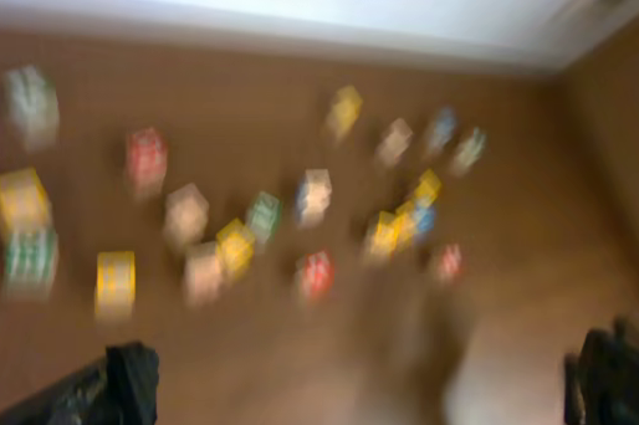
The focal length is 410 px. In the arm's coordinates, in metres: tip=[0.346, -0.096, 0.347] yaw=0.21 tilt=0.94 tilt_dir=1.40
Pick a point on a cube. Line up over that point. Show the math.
Cube: at (114, 292)
Spot straight below the gripper: (183, 379)
Error right in the picture ≈ -0.076 m
Error up in the picture ≈ 0.076 m
Picture right, in the arm's axes = (cos(yaw), sin(yaw)) = (cos(0.21), sin(0.21)) = (0.978, 0.208)
Picture up, in the arm's axes = (-sin(yaw), cos(yaw)) = (-0.208, 0.978)
Move = error right × picture right + error up × picture up = -0.076 × (0.978, 0.208) + 0.076 × (-0.208, 0.978) = (-0.090, 0.059) m
Goal = tip + move = (0.346, -0.096) + (-0.090, 0.059) = (0.256, -0.037) m
Distance to move = √((-0.090)² + 0.059²) = 0.108 m
Already lined up (within 0.02 m)? 0.108 ≥ 0.02, so no
